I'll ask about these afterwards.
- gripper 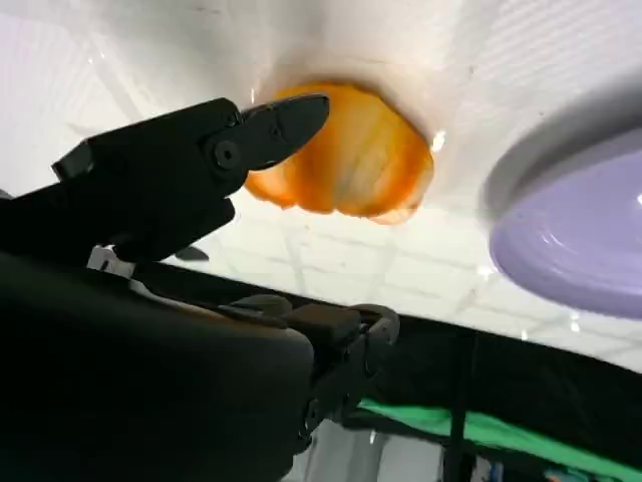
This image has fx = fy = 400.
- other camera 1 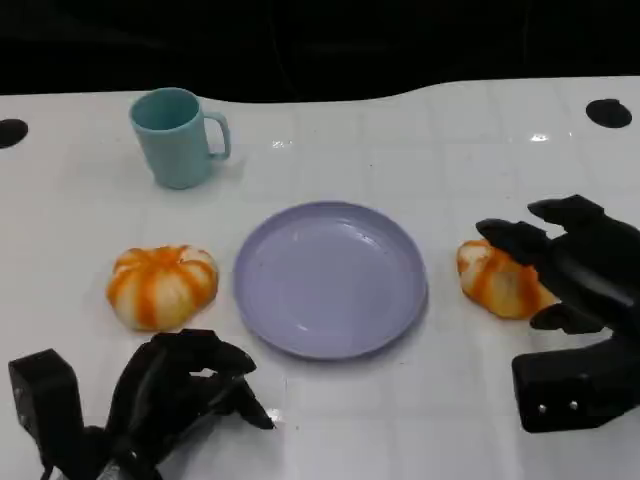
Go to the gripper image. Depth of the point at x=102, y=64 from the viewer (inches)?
The distance between the camera and the point at x=102, y=64 comes out to 7.8 inches.
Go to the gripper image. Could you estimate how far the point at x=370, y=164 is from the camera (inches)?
The camera depth at the point at x=370, y=164 is 6.6 inches.
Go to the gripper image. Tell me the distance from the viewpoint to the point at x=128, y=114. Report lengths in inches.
The picture puts the point at x=128, y=114 at a depth of 9.1 inches.
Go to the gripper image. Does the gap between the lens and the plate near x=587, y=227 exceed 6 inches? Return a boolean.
True
